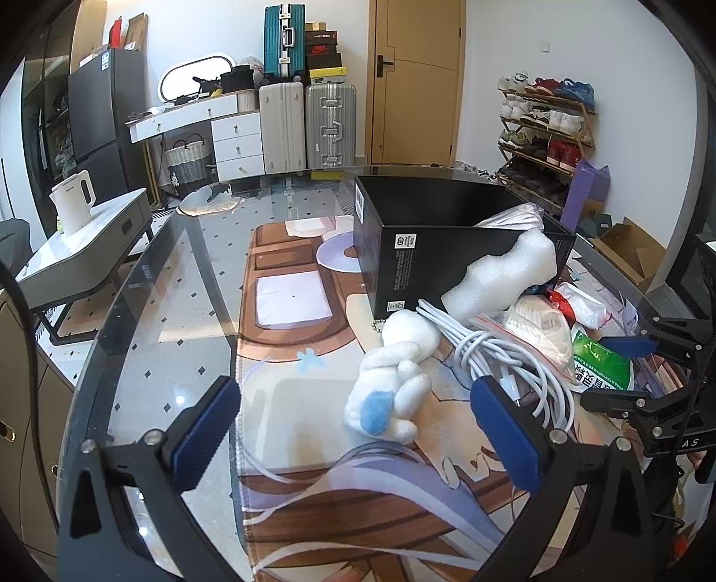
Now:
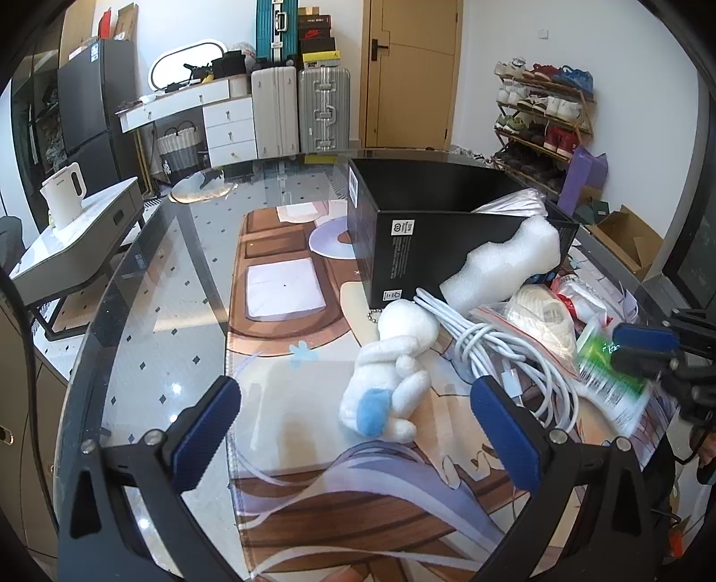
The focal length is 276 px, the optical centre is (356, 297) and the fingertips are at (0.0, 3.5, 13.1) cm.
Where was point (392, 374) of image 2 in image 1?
[394, 377]
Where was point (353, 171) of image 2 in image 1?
[359, 187]
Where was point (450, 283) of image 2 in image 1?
[451, 294]
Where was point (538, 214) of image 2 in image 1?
[535, 227]
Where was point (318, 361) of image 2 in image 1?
[324, 367]
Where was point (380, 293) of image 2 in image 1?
[384, 304]
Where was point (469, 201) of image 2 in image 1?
[471, 216]
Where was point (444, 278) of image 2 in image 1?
[445, 290]
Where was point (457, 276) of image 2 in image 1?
[457, 288]
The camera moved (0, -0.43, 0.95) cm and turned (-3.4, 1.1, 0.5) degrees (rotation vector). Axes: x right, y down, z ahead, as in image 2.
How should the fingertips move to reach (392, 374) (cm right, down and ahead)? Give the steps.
In image 1: (394, 377)
Lens distortion: small
With the camera's turn undone = (394, 377) rotated by (3.4, -1.1, -0.5) degrees = (389, 359)
Shift in y = 359 - 374 = -15 px
Pixels from centre = 359 - 297 = 62 px
Depth = (focal length × move down - pixels from centre × move ahead) / shift = (276 × (-0.43) - 62 × 0.95) / (-15) = (-118.68 - 58.9) / (-15) = -177.58 / (-15) = 11.8 cm
Right of the camera = (x - centre x) × depth / focal length = (392 - 356) × 11.8 / 276 = 1.5 cm
Down from the camera = (y - centre y) × depth / focal length = (374 - 297) × 11.8 / 276 = 3.3 cm
Offset = (right, down, depth) - fingertips = (1.5, 3.3, 11.8) - (0.0, 3.5, 13.1) = (1.5, -0.2, -1.3) cm
Is that point where the fingertips would close? yes
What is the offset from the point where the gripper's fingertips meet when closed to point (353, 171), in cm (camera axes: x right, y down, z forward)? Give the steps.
In image 1: (359, 187)
Lens distortion: small
With the camera's turn undone = (359, 187) rotated by (3.4, -1.1, -0.5) degrees = (353, 168)
Shift in y = 168 - 171 = -3 px, too small to triangulate
Depth by eye ≈ 20.7 cm
Right of the camera ≈ -0.3 cm
Down from the camera ≈ -10.3 cm
Offset = (right, down, depth) - fingertips = (-0.3, -10.3, 20.7) - (0.0, 3.5, 13.1) = (-0.3, -13.8, 7.6) cm
Is that point where the fingertips would close? no
